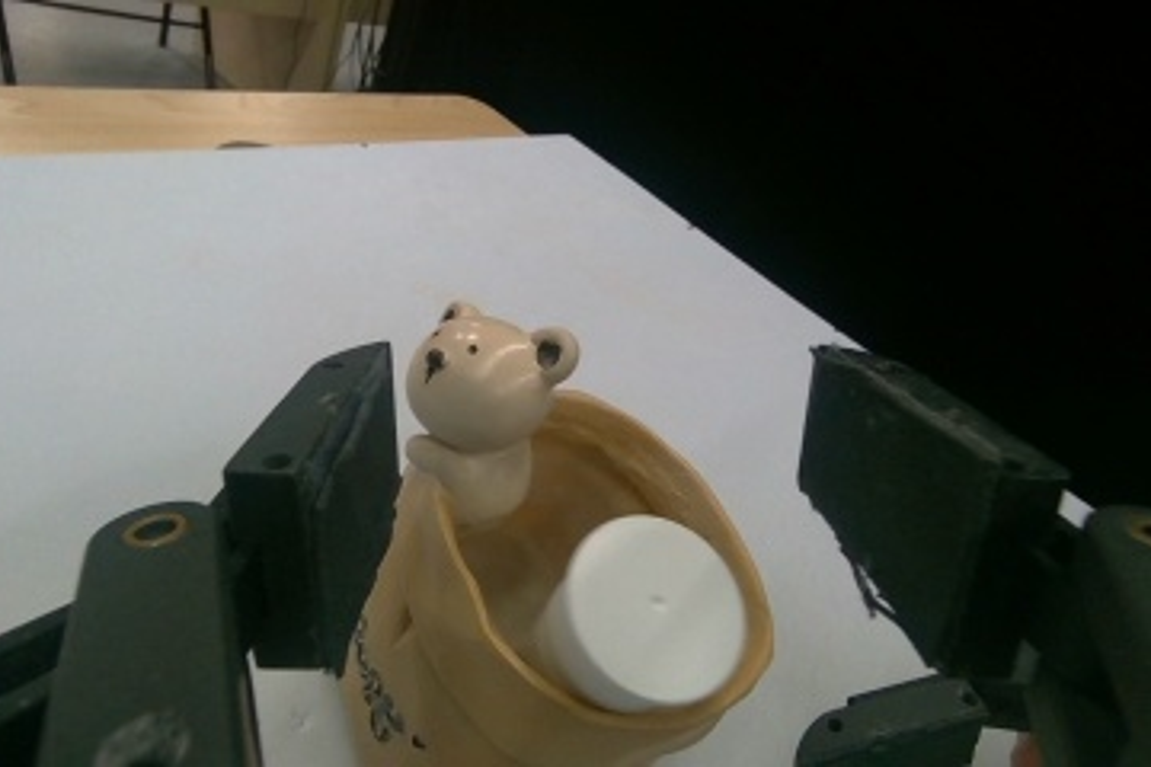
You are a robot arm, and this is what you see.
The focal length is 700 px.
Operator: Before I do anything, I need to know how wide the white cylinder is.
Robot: 0.027m
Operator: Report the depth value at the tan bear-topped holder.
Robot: 0.117m
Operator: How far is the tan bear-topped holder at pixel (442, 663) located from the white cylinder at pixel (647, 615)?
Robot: 0.039m
